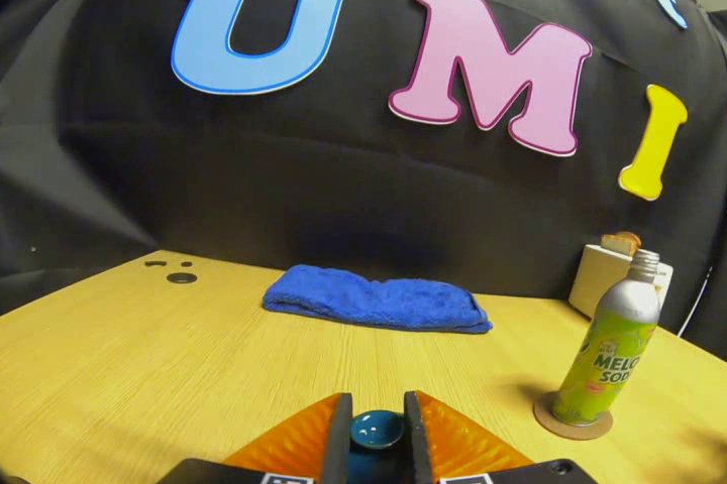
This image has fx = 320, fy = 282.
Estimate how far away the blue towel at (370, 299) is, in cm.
47.4
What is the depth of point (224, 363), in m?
0.279
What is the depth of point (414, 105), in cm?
45.9
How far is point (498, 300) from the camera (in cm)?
59.2
